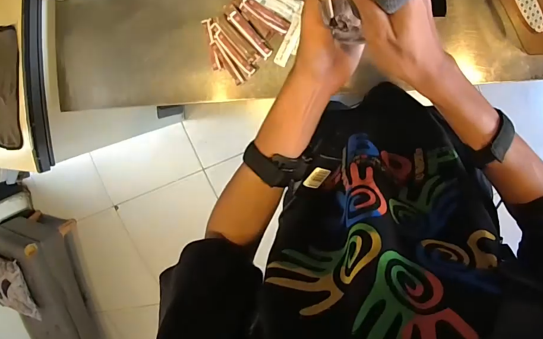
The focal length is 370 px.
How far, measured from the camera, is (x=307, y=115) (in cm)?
35.0

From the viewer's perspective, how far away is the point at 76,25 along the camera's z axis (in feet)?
2.384

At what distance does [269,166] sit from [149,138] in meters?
1.367

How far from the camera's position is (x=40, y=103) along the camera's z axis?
754 millimetres

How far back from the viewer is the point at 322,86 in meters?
0.330

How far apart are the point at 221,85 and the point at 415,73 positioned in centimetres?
46.4

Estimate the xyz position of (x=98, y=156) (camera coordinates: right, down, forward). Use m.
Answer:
(-0.855, -0.033, 1.665)

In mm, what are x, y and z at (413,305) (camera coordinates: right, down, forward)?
(92, 96, 223)

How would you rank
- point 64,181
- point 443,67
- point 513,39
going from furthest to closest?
point 64,181 → point 513,39 → point 443,67

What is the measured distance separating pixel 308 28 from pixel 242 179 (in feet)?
0.579

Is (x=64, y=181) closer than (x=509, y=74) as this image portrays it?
No

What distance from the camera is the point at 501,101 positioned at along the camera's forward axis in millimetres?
1220

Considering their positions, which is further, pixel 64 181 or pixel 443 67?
pixel 64 181

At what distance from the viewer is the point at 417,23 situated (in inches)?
9.64

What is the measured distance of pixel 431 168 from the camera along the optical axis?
0.396 metres

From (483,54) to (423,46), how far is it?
0.404m

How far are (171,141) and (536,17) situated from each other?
57.57 inches

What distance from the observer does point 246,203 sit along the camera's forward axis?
0.396m

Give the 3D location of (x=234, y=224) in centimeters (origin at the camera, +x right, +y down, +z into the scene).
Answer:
(-4.1, 6.1, 39.8)

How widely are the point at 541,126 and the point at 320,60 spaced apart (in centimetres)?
142.0

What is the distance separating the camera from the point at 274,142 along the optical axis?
1.175 feet

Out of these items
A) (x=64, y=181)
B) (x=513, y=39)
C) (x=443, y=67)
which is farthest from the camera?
(x=64, y=181)
